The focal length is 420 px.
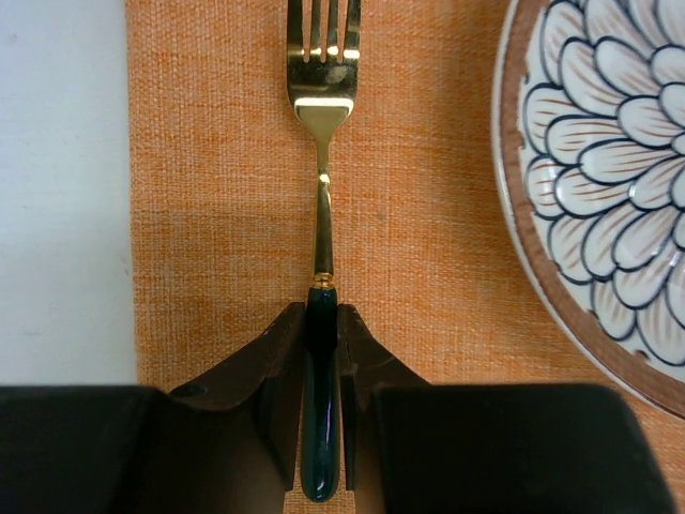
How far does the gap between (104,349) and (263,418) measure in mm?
141

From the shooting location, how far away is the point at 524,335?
0.162 m

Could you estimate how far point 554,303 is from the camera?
0.415ft

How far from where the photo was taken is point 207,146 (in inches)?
5.80

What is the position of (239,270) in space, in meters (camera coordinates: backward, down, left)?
(-0.152, 0.003, 0.039)

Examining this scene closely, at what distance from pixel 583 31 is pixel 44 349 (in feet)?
0.784

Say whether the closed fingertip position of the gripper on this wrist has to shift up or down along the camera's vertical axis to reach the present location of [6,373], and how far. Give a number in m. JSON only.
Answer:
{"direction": "down", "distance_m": 0.030}

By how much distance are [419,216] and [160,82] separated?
0.103m

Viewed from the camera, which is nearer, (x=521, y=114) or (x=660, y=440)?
(x=521, y=114)

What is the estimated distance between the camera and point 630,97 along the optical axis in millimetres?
148

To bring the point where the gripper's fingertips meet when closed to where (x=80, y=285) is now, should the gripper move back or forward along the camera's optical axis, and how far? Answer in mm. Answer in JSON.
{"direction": "forward", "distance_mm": 21}

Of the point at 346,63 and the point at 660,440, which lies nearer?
the point at 346,63

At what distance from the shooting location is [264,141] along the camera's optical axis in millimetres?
149

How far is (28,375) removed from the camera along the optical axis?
17.4cm

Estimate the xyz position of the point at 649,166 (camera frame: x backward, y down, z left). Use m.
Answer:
(-0.150, -0.035, -0.110)

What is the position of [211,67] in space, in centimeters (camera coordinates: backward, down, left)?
(-14.4, -6.8, 4.7)

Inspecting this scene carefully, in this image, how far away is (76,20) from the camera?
0.525ft

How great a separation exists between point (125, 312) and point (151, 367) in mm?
34

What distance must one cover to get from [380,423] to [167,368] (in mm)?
136

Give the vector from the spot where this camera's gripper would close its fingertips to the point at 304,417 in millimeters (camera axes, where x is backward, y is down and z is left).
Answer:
(-3, 40, 9)

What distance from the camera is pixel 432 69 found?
151 mm

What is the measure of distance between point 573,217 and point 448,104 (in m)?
0.060

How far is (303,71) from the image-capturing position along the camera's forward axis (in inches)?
5.47

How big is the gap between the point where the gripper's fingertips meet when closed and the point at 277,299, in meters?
0.020

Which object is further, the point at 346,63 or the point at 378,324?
the point at 378,324
